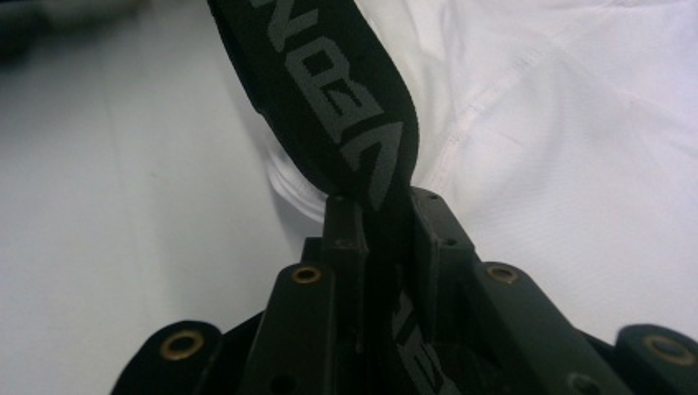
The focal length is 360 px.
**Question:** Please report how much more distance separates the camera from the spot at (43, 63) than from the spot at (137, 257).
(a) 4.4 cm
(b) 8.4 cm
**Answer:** a

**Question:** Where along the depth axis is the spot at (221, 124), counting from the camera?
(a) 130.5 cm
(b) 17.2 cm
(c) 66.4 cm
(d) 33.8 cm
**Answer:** b

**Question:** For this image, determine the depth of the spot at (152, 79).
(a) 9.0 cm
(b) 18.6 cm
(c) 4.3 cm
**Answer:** b

